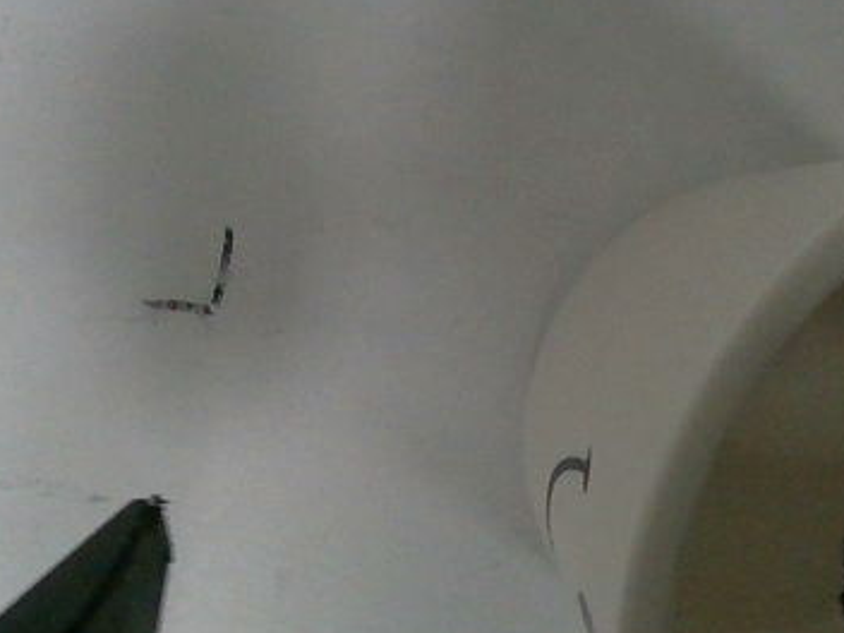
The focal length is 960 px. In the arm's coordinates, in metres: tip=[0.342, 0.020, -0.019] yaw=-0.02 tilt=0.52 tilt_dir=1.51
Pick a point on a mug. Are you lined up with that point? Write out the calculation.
Mug: pixel (689, 423)
Where the gripper would land: (440, 417)
Offset right in the picture ≈ 0.015 m
Offset up in the picture ≈ 0.010 m
Picture right, in the arm's axes = (cos(yaw), sin(yaw)) = (cos(-0.02), sin(-0.02)) = (1.000, -0.020)
Picture up, in the arm's axes = (-sin(yaw), cos(yaw)) = (0.020, 1.000)
Move = offset right × picture right + offset up × picture up = 0.015 × (1.000, -0.020) + 0.010 × (0.020, 1.000) = (0.015, 0.010) m
New position = tip + move = (0.342, 0.020) + (0.015, 0.010) = (0.357, 0.030) m
Length of the move = √(0.015² + 0.010²) = 0.018 m
Lined up (within 0.02 m)? 0.018 < 0.02, so yes
